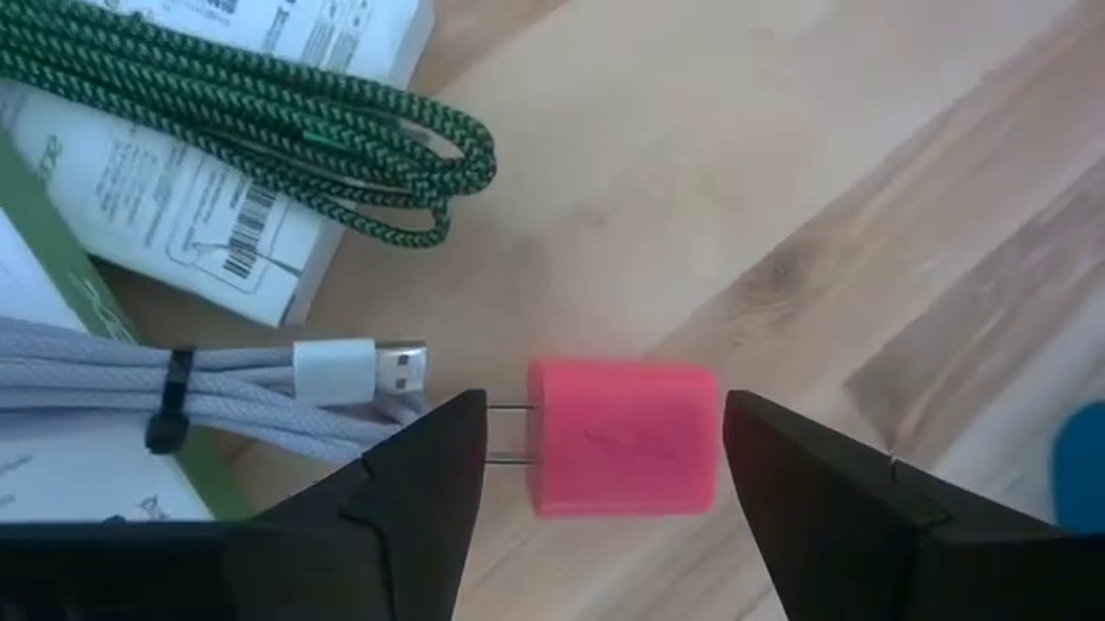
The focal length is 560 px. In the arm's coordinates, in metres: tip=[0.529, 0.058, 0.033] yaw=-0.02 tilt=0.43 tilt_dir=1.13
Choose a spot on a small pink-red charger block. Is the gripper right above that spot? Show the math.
Small pink-red charger block: pixel (622, 437)
Going straight down, the gripper lands at: (601, 405)
Offset right in the picture ≈ 0.004 m
Offset up in the picture ≈ -0.007 m
Picture right, in the arm's axes = (cos(yaw), sin(yaw)) = (cos(-0.02), sin(-0.02)) = (1.000, -0.020)
Picture up, in the arm's axes = (-sin(yaw), cos(yaw)) = (0.020, 1.000)
Move = offset right * picture right + offset up * picture up = 0.004 * (1.000, -0.020) + (-0.007) * (0.020, 1.000) = (0.004, -0.007) m
Target = tip + move = (0.529, 0.058) + (0.004, -0.007) = (0.533, 0.051) m
Length of the move = sqrt(0.004^2 + (-0.007)^2) = 0.008 m
Lined up (within 0.02 m)? 0.008 < 0.02, so yes
